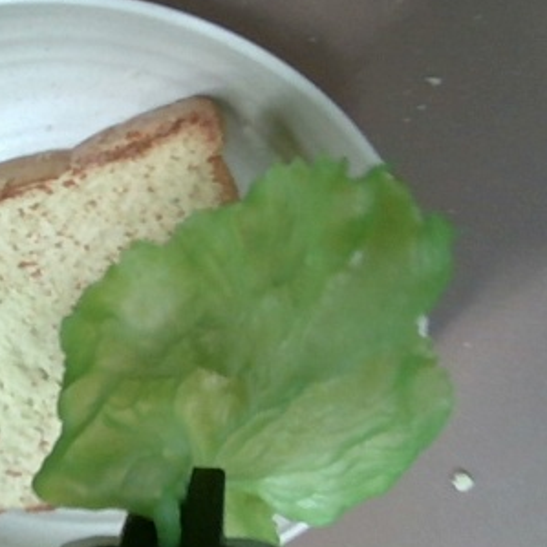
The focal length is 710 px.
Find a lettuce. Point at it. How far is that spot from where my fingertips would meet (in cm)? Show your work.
Where the fingertips would meet: pixel (184, 511), depth ~ 16.4 cm
Lettuce: pixel (249, 346), depth ~ 14.7 cm
Forward = object depth - fingertip depth = 14.7 - 16.4 = -1.7 cm
Right of the fingertips ~ 1.5 cm
Down from the fingertips ~ -4.0 cm
Total distance = sqrt(forward**2 + right**2 + down**2) = sqrt((-1.7)**2 + 1.5**2 + (-4.0)**2) = 4.6 cm
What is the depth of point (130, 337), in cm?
14.7
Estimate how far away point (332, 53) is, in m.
0.193
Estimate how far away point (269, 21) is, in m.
0.188
